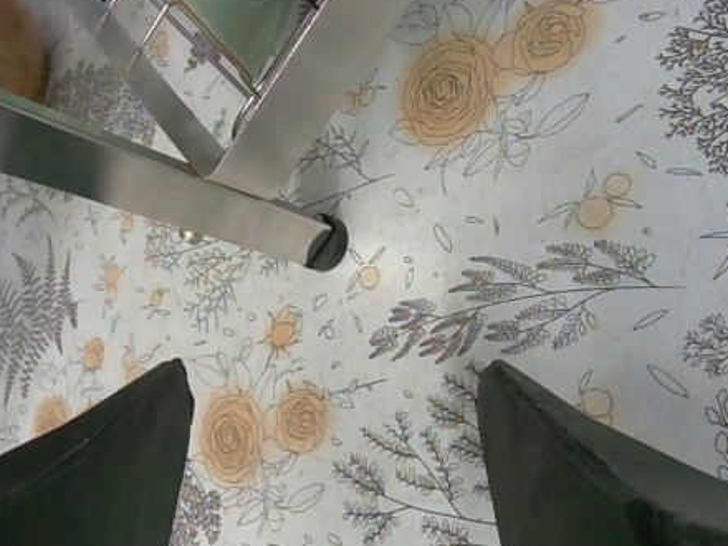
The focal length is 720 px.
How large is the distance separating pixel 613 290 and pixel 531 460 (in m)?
0.129

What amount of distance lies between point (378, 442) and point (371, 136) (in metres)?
0.121

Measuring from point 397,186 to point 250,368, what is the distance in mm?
103

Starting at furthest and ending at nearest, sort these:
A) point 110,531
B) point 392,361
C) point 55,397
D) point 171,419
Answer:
point 55,397 → point 392,361 → point 171,419 → point 110,531

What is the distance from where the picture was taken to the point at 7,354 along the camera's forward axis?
0.439 meters

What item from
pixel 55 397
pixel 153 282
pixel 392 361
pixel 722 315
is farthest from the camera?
pixel 55 397

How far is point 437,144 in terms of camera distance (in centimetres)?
27.3

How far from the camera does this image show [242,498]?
0.302 m

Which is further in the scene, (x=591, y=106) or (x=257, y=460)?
(x=257, y=460)

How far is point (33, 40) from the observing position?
43.5 centimetres

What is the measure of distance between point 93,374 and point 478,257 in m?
0.234

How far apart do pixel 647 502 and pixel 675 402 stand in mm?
147

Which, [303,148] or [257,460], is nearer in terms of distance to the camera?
[303,148]

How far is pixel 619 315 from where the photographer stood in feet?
0.729

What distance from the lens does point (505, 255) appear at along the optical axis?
24.8 cm

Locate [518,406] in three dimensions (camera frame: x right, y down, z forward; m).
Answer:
(0.025, 0.022, 0.119)

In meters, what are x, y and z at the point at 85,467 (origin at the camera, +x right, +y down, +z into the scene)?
(-0.035, 0.025, 0.088)

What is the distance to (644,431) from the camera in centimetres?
21.2

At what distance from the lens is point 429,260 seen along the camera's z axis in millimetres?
266

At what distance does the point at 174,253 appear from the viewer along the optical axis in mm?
356

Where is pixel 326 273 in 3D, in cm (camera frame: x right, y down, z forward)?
(-1.6, 0.0, 29.4)

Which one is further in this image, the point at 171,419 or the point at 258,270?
the point at 258,270

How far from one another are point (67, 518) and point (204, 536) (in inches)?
9.85
